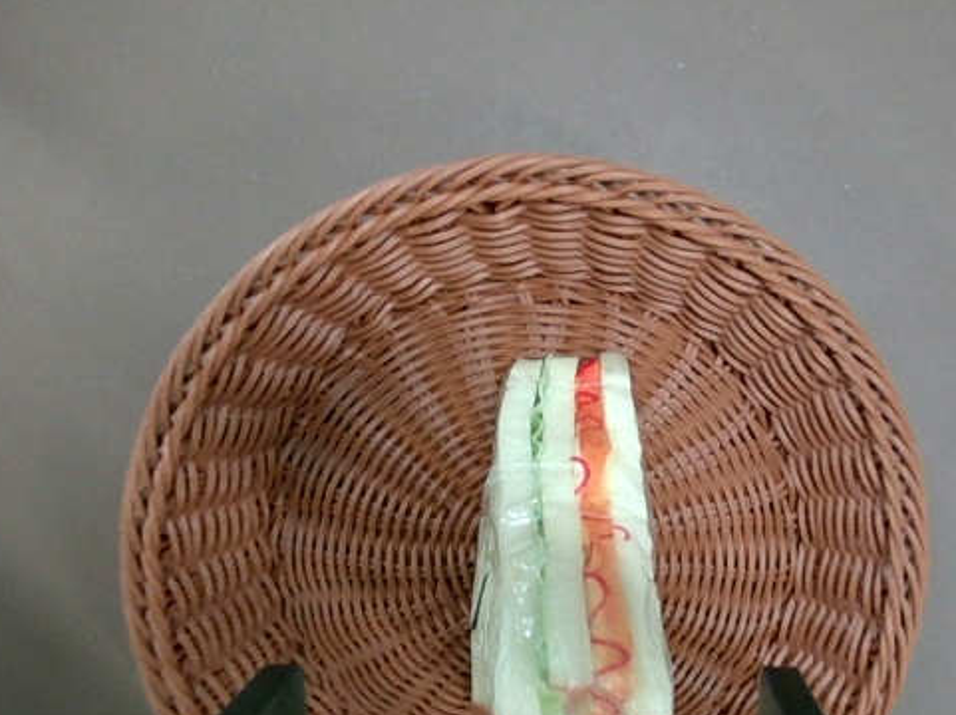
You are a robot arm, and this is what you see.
camera fixed. does the reddish-brown wicker basket located at (313,443) move left or right to get centred horizontally?
right

Relative to the reddish-brown wicker basket located at (313,443), tell me if the sandwich located at (567,563) is right or left in the image.
right

Would going 40 cm forward take the gripper's fingertips beyond the reddish-brown wicker basket located at (313,443)? Return a boolean.
true

